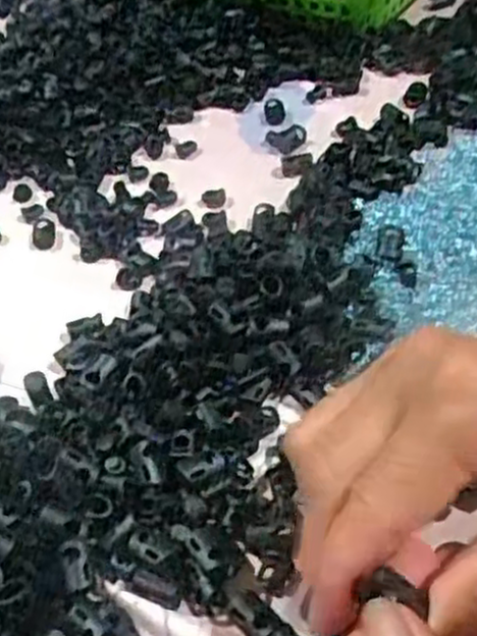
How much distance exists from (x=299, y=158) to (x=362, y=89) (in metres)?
0.09

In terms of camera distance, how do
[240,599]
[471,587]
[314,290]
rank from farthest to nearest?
[314,290] > [240,599] > [471,587]

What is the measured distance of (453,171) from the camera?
1.469ft

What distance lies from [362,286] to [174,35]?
0.30 meters

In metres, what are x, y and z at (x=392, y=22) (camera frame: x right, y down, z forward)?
(0.110, -0.211, 0.568)

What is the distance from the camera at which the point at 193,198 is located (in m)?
0.49

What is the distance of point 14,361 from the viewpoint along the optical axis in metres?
0.41

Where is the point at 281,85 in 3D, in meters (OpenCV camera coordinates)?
(0.031, -0.165, 0.563)

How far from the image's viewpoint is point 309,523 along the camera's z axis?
23.8 cm

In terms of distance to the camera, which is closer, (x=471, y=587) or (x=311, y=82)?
(x=471, y=587)

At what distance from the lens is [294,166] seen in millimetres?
489

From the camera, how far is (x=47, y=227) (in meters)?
0.48

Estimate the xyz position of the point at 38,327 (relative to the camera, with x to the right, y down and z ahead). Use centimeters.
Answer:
(-10.9, 0.5, 42.4)

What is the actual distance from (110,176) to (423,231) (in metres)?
0.21

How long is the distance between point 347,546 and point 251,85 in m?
0.42

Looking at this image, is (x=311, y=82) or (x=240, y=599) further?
(x=311, y=82)

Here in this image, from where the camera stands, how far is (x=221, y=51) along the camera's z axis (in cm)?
57.9

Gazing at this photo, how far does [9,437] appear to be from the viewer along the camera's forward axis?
0.34m

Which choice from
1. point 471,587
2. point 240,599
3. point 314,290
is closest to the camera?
point 471,587

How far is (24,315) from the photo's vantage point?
435 millimetres

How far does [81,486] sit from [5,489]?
0.108 feet

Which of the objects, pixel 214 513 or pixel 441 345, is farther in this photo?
pixel 214 513

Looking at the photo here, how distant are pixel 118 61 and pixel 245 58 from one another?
0.09 metres
